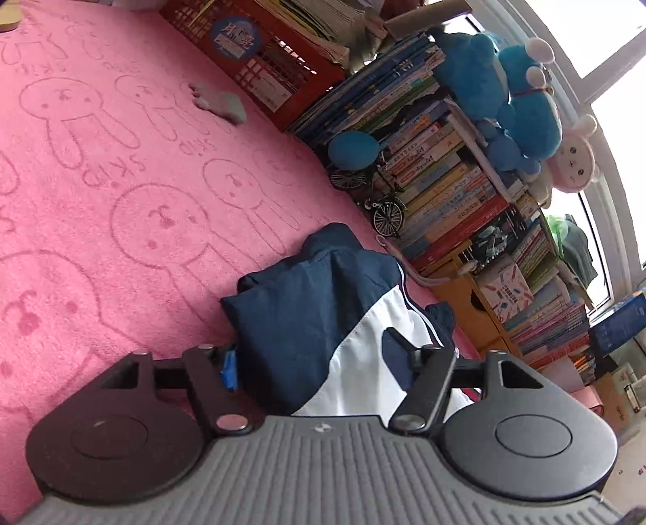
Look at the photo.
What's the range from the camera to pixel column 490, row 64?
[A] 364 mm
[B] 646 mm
[A]
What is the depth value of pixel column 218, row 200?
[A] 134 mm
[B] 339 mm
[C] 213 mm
[C]
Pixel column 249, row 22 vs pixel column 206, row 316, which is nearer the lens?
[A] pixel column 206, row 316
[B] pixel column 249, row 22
[A]
